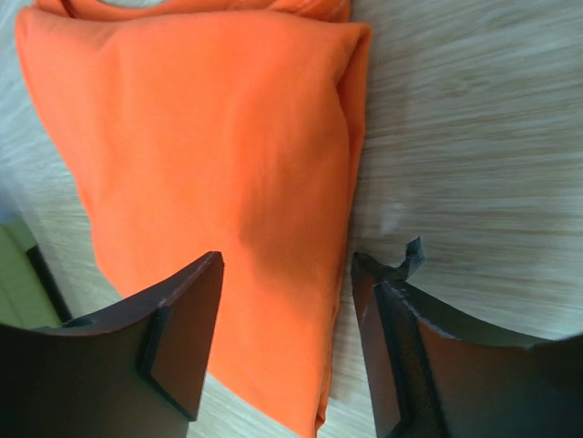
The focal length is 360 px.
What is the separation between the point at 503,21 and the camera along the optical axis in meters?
0.092

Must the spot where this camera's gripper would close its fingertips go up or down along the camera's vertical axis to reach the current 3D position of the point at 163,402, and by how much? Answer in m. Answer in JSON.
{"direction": "down", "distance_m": 0.025}

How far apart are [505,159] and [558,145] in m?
0.013

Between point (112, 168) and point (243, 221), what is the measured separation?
9.9cm

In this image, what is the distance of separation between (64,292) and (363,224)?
0.549 metres

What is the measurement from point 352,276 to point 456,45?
9.0 cm

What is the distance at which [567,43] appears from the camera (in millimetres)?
86

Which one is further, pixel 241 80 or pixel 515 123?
pixel 241 80

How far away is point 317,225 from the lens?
0.429 ft

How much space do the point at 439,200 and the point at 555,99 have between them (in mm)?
42

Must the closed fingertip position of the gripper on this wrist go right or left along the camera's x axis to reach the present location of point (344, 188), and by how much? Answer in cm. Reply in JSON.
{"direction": "right", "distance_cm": 2.1}

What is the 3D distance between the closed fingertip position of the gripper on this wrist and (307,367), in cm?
5.5

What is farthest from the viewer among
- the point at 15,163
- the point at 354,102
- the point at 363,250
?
the point at 15,163

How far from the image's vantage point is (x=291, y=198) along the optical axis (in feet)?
0.431

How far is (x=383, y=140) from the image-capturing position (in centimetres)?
12.5

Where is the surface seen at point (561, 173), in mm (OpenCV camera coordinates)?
(73, -12, 96)

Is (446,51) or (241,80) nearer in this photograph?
(446,51)

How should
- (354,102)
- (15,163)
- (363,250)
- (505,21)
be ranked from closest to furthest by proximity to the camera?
(505,21) → (354,102) → (363,250) → (15,163)

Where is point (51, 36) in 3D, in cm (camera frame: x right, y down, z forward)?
(-13.1, -9.9, 19.2)

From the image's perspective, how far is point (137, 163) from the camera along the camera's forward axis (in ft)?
0.607

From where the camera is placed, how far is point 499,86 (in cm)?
9.7

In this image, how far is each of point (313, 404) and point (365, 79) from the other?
0.150 m

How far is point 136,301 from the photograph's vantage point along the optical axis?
0.090m

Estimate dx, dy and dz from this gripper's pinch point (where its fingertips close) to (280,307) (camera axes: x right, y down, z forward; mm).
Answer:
(-3, 22, 11)

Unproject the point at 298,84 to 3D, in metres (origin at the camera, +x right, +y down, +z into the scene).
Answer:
(0.002, -0.042, 0.111)

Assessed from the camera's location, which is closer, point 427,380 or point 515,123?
point 427,380

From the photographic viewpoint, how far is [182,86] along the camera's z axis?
145 mm
